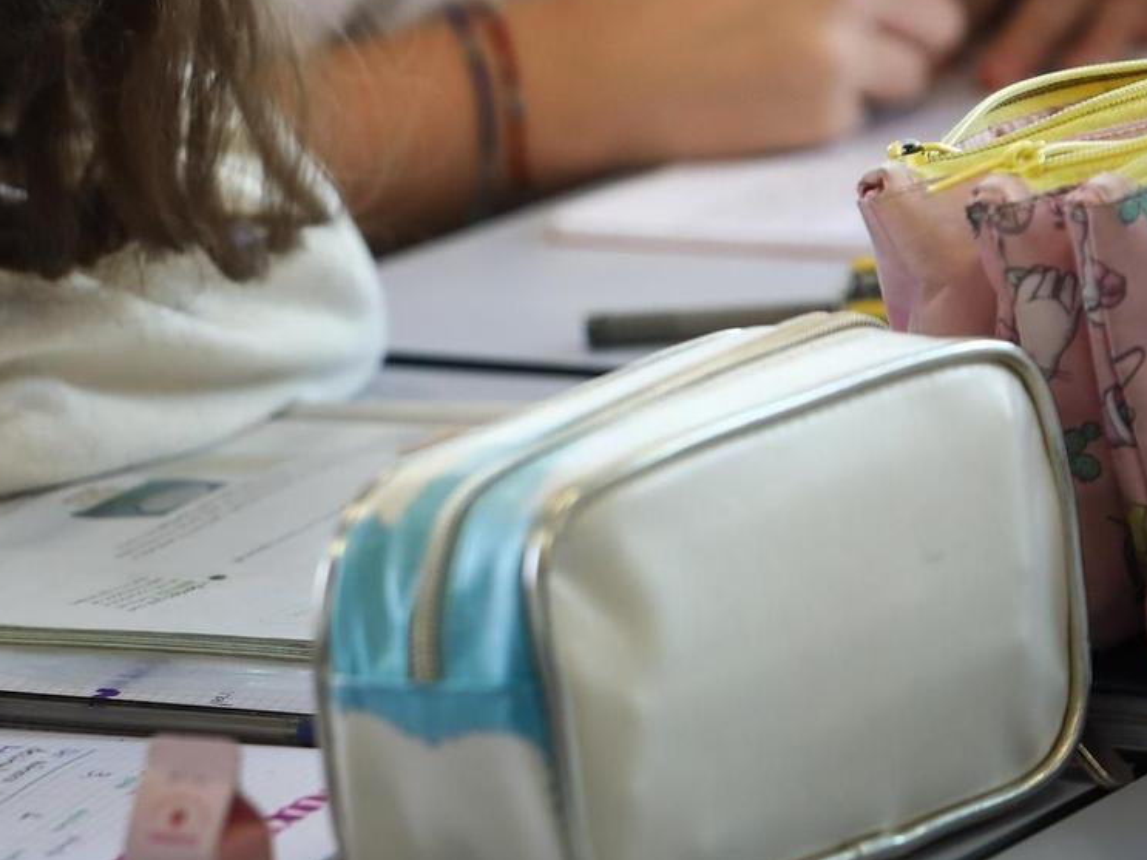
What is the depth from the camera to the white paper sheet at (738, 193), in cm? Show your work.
Edge pixels: (550, 224), (975, 102)
Physical span parallel to the image plane ≈ 12.8 cm
Span in pixels = sqrt((975 - 550)^2 + (224 - 102)^2) = 442 px
Focal length ≈ 9930 px
Depth = focal length * physical span / span in pixels = 9930 * 12.8 / 442 = 287.6 cm
